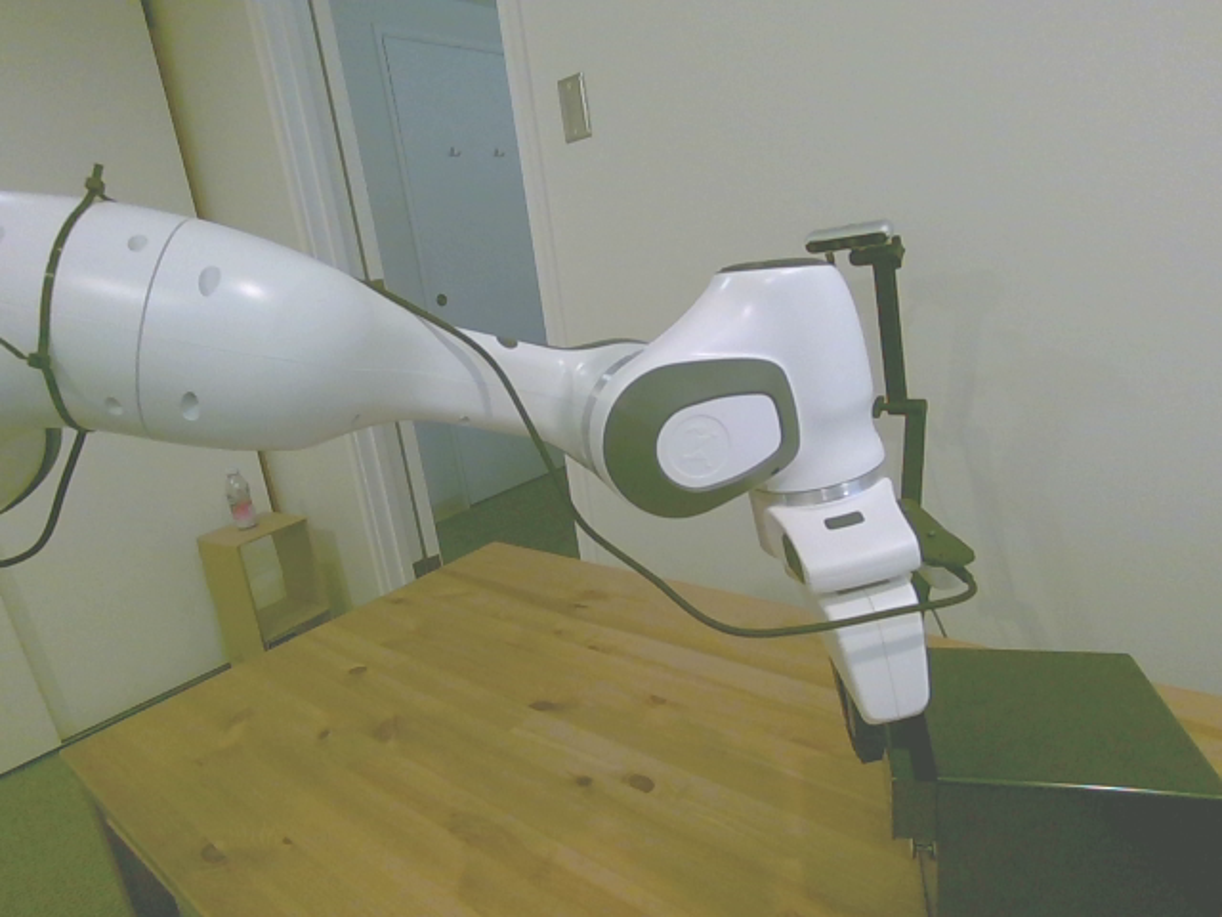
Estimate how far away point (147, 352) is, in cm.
31.8
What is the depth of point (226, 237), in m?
0.340
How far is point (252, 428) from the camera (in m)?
0.350
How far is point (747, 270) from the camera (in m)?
0.414
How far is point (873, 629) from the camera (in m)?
0.398
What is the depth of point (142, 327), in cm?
32.0
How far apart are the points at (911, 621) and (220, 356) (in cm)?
36.0
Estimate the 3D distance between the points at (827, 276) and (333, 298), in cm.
25.9
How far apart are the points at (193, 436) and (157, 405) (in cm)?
2.4
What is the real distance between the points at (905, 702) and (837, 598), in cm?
6.5
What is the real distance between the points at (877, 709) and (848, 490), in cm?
12.0
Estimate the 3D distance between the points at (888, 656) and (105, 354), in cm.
39.8
